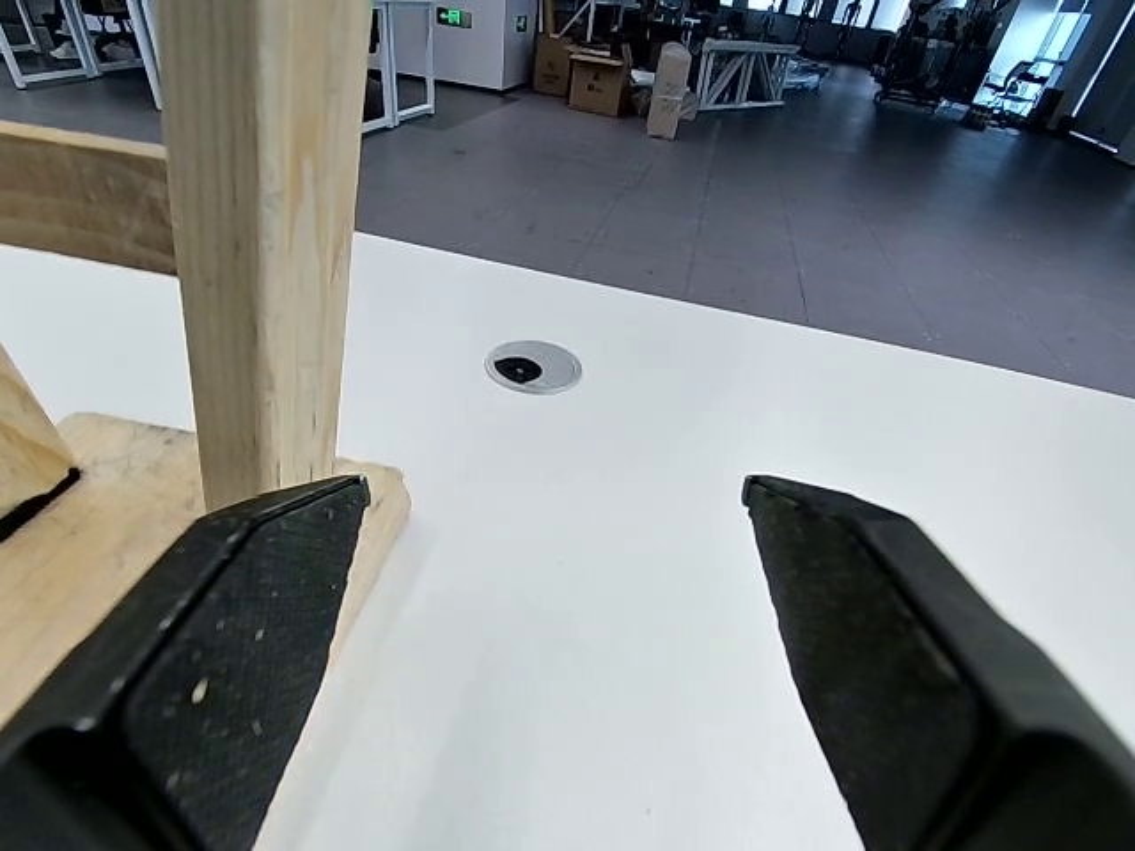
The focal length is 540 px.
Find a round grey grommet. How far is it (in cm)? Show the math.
Pixel: (531, 369)
Edge pixels: (486, 367), (580, 367)
Apparent size = 580 - 486 = 94 px
Actual size ≈ 5.7 cm
Distance = focal length × actual size / apparent size = 540 × 5.7 / 94 = 32.7 cm
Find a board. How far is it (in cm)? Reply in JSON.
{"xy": [109, 532], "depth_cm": 18.0}
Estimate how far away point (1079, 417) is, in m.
0.343
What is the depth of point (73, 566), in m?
0.169
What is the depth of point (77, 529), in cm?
18.0
